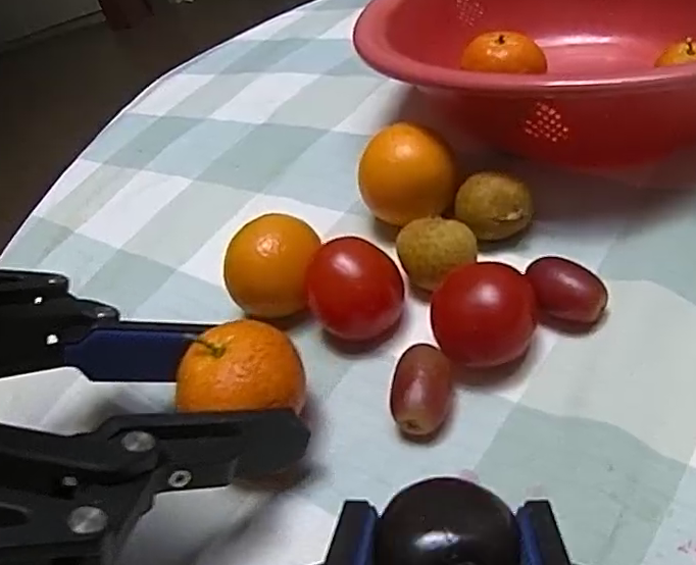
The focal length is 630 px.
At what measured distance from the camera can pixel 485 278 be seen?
0.17 meters

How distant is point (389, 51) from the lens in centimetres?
23.6

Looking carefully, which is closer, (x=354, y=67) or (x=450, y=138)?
(x=450, y=138)

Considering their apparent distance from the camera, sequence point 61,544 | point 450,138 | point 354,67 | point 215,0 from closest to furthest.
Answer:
point 61,544
point 450,138
point 354,67
point 215,0

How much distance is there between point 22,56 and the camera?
3.63 meters

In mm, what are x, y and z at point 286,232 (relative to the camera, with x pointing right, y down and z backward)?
(-21, -17, -212)

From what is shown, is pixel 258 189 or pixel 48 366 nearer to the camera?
pixel 48 366

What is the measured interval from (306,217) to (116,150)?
0.20 metres

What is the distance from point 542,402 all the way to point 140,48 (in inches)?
106.80

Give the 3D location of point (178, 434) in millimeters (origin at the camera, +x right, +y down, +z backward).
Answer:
(-41, 35, -141)

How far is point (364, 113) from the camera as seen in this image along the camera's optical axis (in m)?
0.32

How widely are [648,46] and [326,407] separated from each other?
0.25 meters

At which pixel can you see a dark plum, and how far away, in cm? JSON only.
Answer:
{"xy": [447, 544], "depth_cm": 10.2}

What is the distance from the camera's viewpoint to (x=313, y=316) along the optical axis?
0.666ft

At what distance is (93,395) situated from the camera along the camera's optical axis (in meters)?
0.23

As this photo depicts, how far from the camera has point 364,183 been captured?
229mm

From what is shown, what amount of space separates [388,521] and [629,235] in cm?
14.4

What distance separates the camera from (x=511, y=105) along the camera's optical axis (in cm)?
20.9
